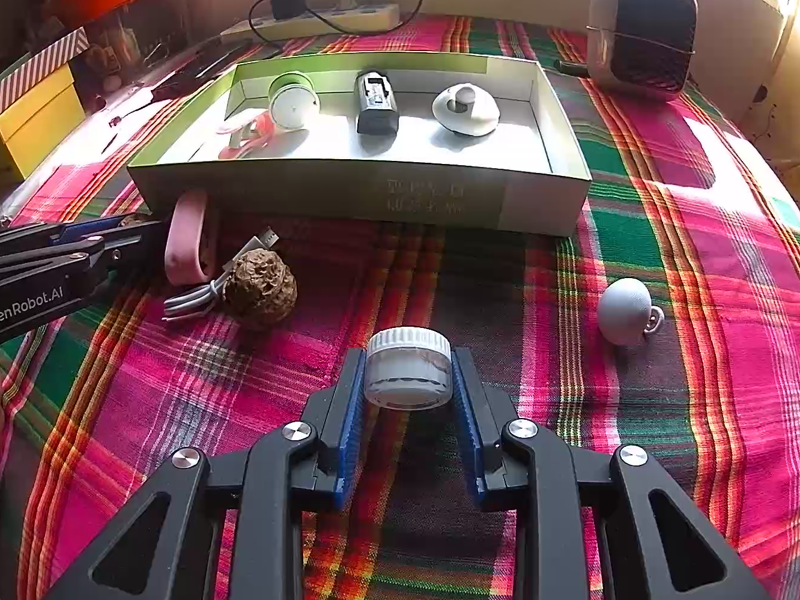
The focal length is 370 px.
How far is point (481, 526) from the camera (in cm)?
9.2
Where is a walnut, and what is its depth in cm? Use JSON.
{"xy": [261, 286], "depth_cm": 12.4}
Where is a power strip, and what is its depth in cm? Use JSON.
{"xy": [364, 18], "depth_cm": 38.7}
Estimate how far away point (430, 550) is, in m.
0.088
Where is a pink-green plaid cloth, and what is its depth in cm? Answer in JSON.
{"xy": [158, 391], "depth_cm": 12.1}
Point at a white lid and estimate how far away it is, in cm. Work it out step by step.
Pixel: (405, 335)
Endpoints: (369, 341), (449, 343)
Apparent size = √((449 − 369)² + (343 − 341)²) = 80 px
True size ≈ 2.5 cm
Distance from the camera = focal length × true size / apparent size = 370 × 2.5 / 80 = 11.6 cm
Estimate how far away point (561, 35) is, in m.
0.420
